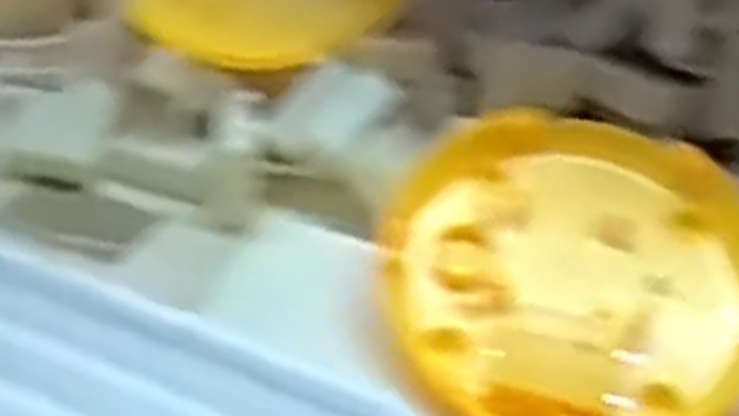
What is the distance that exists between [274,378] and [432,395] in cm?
8.5

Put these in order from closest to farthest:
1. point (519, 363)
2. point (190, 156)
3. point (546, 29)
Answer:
point (519, 363), point (190, 156), point (546, 29)

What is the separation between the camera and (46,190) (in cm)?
72.4

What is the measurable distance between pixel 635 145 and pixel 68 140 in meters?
0.307

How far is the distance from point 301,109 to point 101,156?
11.6cm

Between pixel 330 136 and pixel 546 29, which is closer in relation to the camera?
pixel 330 136

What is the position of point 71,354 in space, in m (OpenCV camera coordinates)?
(-0.133, 0.065, 0.582)

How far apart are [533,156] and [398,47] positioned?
0.362ft

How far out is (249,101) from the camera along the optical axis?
28.31 inches

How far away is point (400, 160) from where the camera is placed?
731 mm

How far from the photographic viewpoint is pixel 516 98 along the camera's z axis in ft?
2.509

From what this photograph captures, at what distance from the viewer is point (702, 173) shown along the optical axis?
67.6 cm

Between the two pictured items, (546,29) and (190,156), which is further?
(546,29)

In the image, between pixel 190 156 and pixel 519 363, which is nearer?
pixel 519 363

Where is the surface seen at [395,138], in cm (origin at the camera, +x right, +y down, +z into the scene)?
(1.4, -3.8, 72.6)

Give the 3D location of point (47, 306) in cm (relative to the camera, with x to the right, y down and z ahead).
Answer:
(-14.6, 4.5, 59.4)

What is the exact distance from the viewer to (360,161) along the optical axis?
2.320 ft

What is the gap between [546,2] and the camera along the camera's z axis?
790 millimetres

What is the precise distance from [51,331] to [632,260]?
0.919 ft

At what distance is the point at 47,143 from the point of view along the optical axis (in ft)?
2.402

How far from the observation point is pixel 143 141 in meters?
0.713

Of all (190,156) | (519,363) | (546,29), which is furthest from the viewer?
(546,29)

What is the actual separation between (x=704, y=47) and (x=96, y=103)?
342 mm
